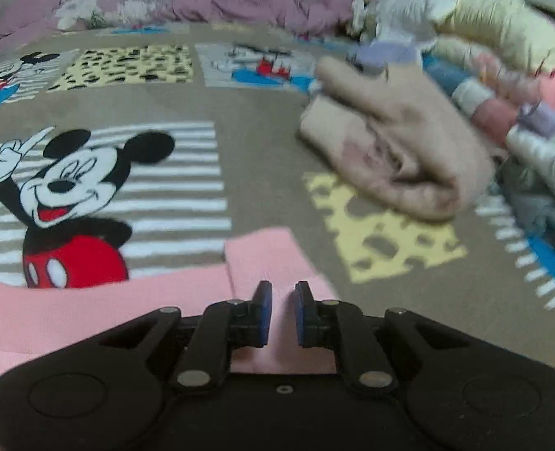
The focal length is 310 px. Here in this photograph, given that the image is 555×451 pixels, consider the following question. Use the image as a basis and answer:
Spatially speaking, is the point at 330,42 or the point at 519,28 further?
the point at 330,42

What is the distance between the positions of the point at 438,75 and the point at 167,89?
67.7 cm

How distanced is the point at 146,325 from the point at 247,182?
0.204 metres

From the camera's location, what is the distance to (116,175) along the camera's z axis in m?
0.249

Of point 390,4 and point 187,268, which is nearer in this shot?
point 187,268

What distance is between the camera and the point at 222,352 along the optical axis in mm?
72

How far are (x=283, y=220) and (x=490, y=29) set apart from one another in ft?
2.434

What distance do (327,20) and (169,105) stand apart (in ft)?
3.153

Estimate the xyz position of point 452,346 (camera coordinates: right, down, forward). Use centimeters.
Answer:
(4.8, 3.4, 7.1)

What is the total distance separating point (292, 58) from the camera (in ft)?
2.169

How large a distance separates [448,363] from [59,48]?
0.951 m

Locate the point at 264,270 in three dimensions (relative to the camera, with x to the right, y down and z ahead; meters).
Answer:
(-0.008, 0.027, 0.188)

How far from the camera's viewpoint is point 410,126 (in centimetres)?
29.0

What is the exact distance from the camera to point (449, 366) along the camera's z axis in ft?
0.196

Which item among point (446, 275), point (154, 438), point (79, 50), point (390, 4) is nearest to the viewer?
point (154, 438)

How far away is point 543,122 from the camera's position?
0.968 feet

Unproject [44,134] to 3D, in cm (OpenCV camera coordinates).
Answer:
(-28.4, -10.8, 28.4)

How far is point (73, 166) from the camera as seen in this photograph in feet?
0.823

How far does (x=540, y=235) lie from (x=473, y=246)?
0.156 meters

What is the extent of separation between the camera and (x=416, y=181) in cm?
28.1

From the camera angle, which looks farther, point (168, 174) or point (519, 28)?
point (519, 28)

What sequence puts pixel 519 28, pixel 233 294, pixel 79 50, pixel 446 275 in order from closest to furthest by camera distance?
pixel 233 294
pixel 446 275
pixel 519 28
pixel 79 50

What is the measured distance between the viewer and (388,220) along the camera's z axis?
27.8 centimetres
